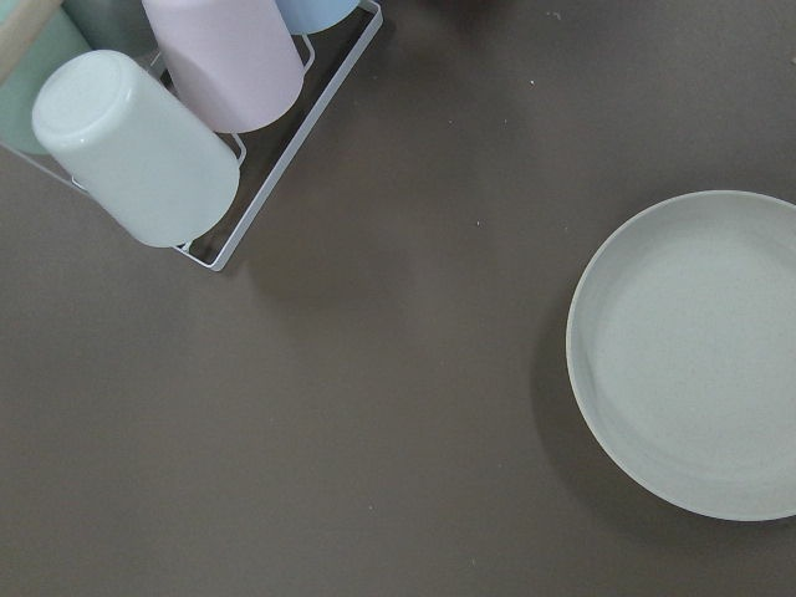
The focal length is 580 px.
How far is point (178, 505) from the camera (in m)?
0.391
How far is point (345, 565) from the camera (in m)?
0.375
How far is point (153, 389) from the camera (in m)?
0.406
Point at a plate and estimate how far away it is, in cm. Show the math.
Location: (680, 326)
Edge pixels: (680, 197), (680, 506)
Size in the image = 506 - 197 = 309 px
True size ≈ 19.3 cm
Depth = focal length · true size / size in the image = 580 · 19.3 / 309 = 36.2 cm
